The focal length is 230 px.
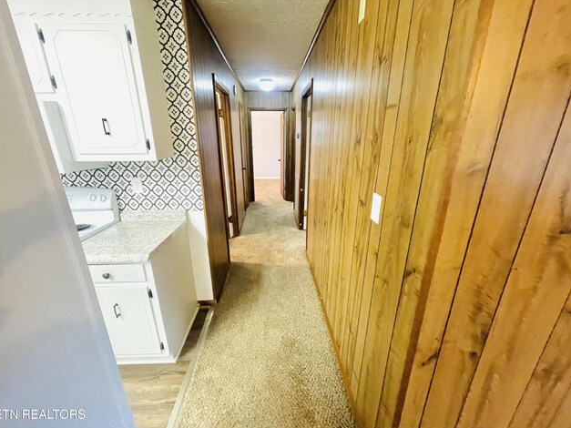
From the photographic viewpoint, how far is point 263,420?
4.11ft

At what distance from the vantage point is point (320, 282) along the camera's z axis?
2.21 metres

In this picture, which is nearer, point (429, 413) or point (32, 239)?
point (32, 239)

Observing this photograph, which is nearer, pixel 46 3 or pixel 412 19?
pixel 412 19

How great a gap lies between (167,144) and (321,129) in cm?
127

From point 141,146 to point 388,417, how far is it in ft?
6.14

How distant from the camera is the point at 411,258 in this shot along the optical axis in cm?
75

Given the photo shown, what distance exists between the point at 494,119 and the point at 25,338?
3.54 feet

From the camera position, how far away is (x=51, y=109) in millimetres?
1305

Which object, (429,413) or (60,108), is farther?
(60,108)

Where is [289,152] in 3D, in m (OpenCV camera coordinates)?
(0.07, -1.31, 4.91)

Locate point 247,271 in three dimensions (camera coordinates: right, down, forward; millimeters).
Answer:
(-452, 681, 2679)

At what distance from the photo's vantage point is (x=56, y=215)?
502 millimetres

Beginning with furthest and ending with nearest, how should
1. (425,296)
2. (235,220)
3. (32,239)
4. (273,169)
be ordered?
1. (273,169)
2. (235,220)
3. (425,296)
4. (32,239)

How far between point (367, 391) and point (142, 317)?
4.47 ft

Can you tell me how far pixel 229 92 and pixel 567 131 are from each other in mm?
3191

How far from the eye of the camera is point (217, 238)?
224 cm

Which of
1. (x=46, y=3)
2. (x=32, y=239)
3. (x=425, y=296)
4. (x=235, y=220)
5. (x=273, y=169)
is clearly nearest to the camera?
(x=32, y=239)

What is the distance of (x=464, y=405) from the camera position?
2.39ft

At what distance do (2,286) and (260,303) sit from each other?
1.93 metres

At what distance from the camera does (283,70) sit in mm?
3297

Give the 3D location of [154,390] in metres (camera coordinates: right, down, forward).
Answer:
(-0.82, 1.11, 1.42)

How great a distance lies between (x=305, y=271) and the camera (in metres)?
2.66
